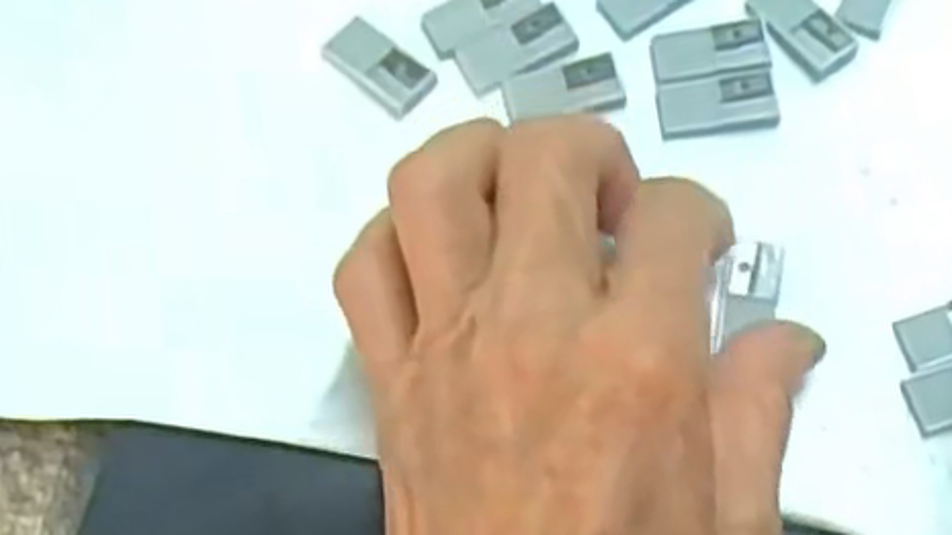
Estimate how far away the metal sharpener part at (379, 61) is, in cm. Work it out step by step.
Edges: (337, 31), (421, 100)
Actual size ≈ 2.6 cm
Size in the image = √((421 - 337)² + (100 - 31)²) = 109 px
Focal length ≈ 1300 px
Distance = focal length × actual size / size in the image = 1300 × 2.6 / 109 = 31.0 cm
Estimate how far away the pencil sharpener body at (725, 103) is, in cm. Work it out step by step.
Edges: (658, 114), (775, 95)
Actual size ≈ 2.8 cm
Size in the image = √((775 - 658)² + (114 - 95)²) = 119 px
Distance = focal length × actual size / size in the image = 1300 × 2.8 / 119 = 30.6 cm
